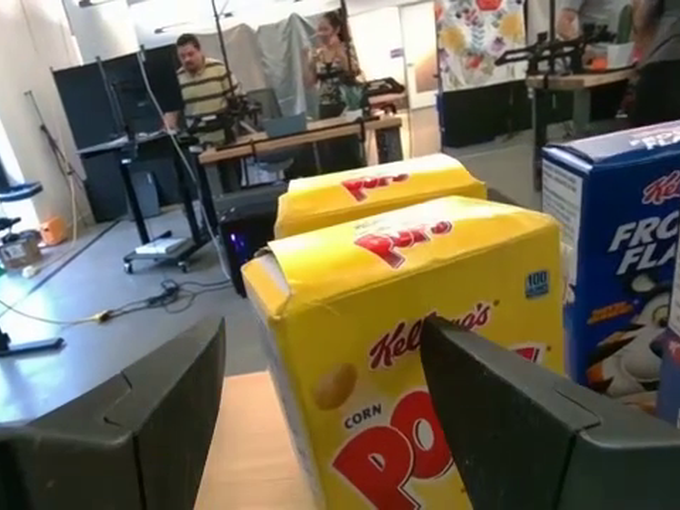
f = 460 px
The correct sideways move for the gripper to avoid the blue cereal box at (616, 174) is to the left.
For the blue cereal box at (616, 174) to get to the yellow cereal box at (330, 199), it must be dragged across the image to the left.
